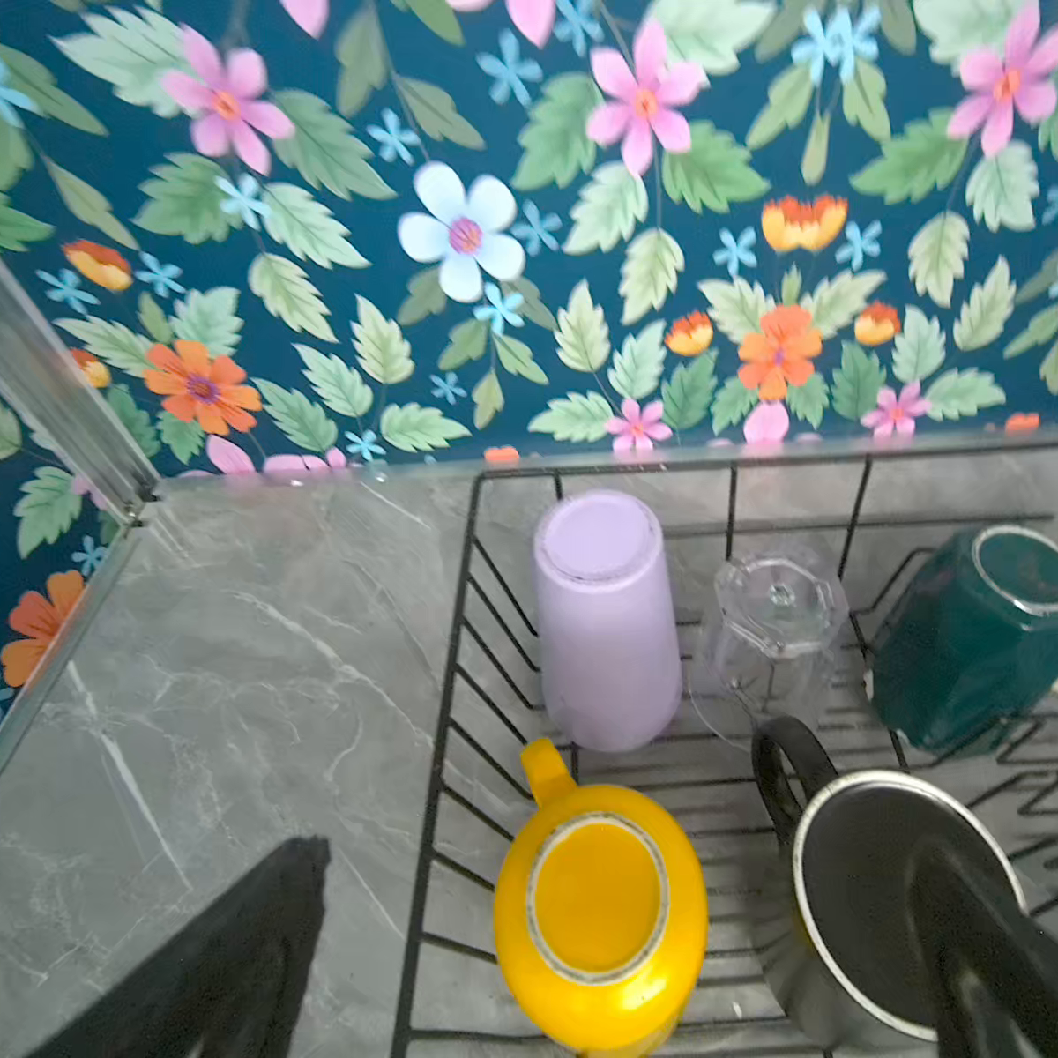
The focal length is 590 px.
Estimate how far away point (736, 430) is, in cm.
56.3
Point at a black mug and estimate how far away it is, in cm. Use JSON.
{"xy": [858, 871], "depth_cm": 21.4}
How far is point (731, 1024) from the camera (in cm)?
28.4
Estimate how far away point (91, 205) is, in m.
0.403
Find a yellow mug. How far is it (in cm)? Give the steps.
Pixel: (598, 915)
Edges: (497, 887), (708, 928)
Size in the image = sqrt((708 - 497)**2 + (928 - 887)**2) = 215 px
Real size ~ 7.7 cm
Depth = focal length * real size / size in the image = 590 * 7.7 / 215 = 21.1 cm
